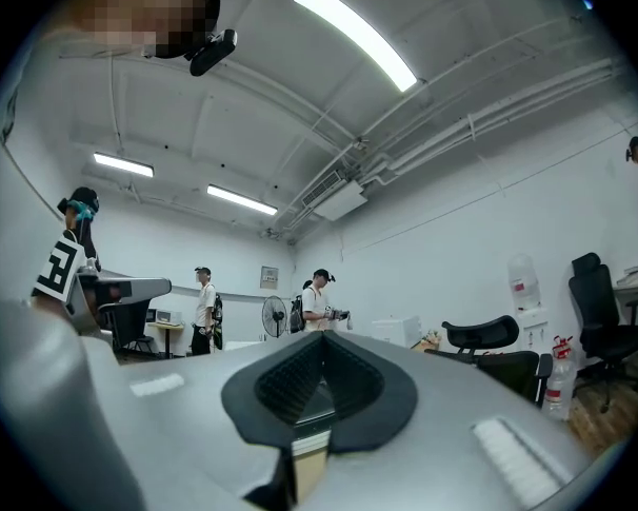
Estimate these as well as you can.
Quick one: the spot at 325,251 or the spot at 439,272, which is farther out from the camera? the spot at 325,251
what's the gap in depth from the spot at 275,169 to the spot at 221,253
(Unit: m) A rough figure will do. 0.8 meters
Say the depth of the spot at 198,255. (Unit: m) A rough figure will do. 3.0 meters
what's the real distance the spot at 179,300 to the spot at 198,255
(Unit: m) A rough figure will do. 1.0 meters
